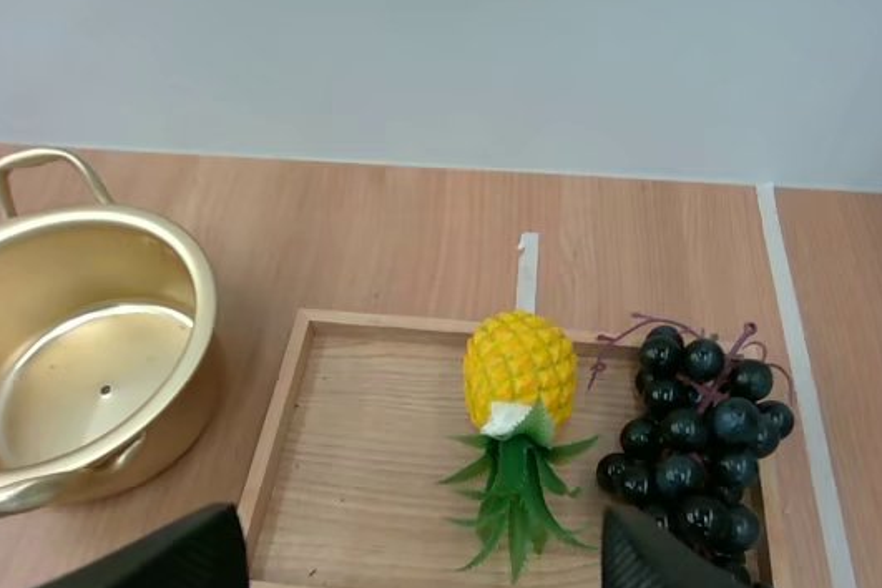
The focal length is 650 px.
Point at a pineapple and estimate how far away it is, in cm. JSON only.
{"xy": [515, 396], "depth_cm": 29.7}
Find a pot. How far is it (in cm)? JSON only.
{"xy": [78, 371], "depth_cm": 37.0}
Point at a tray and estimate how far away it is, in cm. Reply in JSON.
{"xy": [359, 470], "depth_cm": 33.7}
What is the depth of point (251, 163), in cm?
46.8
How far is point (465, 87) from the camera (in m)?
0.407
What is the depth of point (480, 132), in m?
0.438
